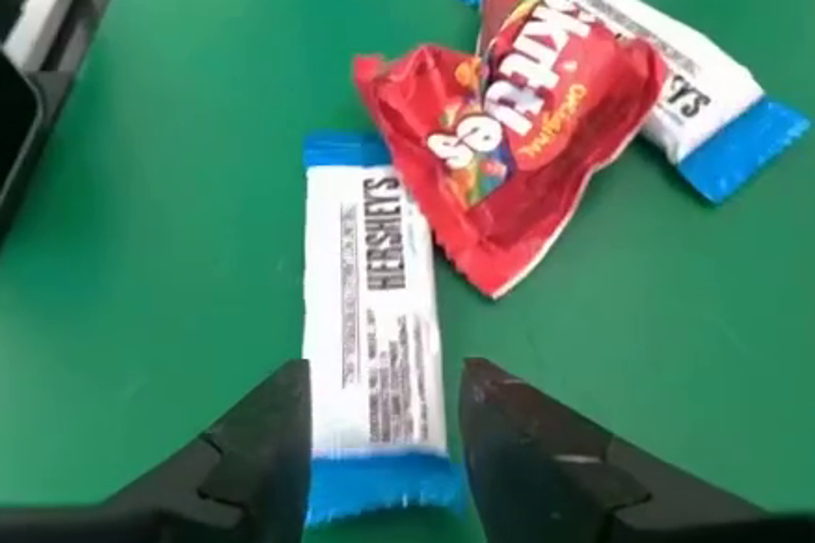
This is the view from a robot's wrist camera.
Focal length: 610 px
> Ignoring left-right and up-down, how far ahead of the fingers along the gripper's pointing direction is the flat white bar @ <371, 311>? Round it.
Approx. 3 centimetres.
